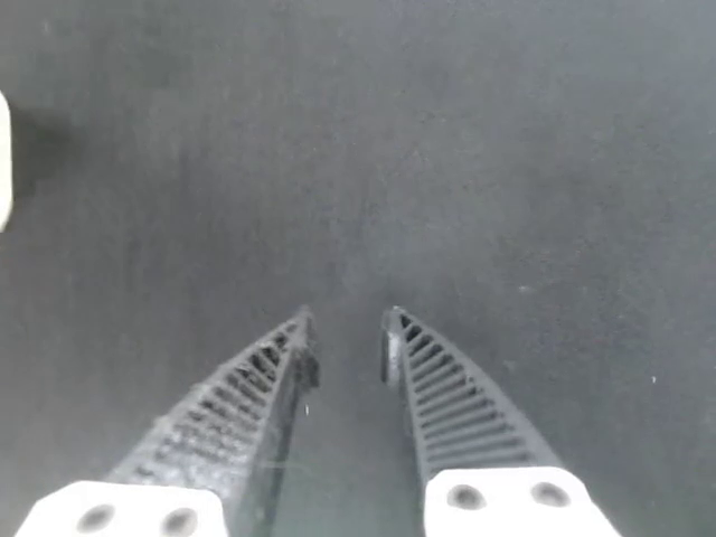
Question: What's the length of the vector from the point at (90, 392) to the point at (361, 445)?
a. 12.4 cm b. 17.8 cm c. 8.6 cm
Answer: c

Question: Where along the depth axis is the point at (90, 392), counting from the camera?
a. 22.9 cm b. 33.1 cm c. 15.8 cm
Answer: c

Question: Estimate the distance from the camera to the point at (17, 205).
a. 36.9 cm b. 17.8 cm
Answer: b

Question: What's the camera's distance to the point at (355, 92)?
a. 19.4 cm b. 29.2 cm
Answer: a

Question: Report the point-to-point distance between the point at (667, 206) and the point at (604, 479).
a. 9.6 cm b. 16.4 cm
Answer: a

